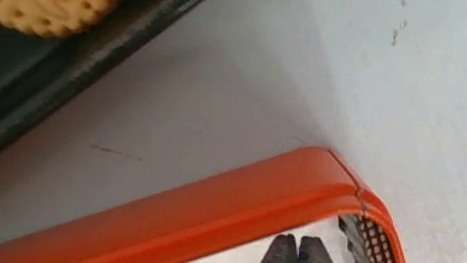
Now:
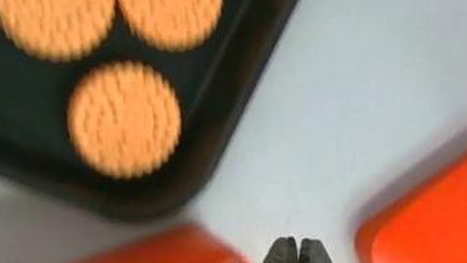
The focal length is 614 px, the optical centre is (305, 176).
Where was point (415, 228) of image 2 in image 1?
out of view
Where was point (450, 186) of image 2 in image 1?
out of view
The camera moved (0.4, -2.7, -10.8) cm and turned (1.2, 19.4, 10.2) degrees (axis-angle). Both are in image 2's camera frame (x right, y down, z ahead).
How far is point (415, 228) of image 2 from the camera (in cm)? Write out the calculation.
Match in image 1: out of view, so can't triangulate
Depth by eye ≈ 36.8 cm
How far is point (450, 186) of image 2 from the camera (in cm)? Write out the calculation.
Match in image 1: out of view, so can't triangulate
Depth by eye ≈ 37.6 cm
